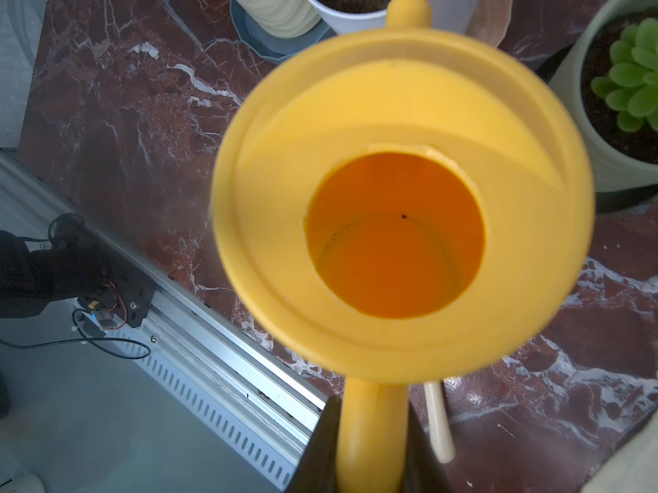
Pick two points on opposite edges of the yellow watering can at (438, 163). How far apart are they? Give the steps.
Real size ≈ 8.9 cm
Edges: (280, 340), (524, 67)
Size in the image = √((524 − 280)² + (340 − 67)²) = 366 px
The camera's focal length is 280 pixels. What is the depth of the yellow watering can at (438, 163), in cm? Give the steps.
Depth = focal length × real size / size in the image = 280 × 8.9 / 366 = 6.8 cm
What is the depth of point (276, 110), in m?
0.074
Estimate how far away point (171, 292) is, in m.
0.374
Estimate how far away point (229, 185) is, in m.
0.069
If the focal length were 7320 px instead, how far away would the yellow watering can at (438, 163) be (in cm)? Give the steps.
Depth = focal length × real size / size in the image = 7320 × 8.9 / 366 = 178.0 cm
